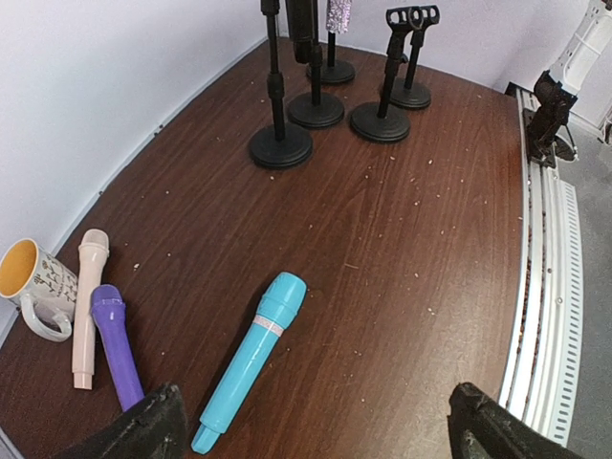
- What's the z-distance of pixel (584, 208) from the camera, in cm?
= 47.5
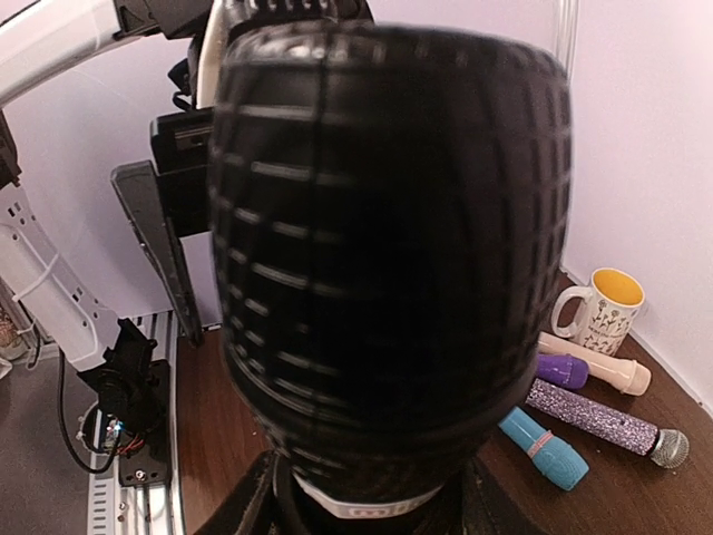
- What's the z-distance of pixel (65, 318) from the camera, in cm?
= 28.3
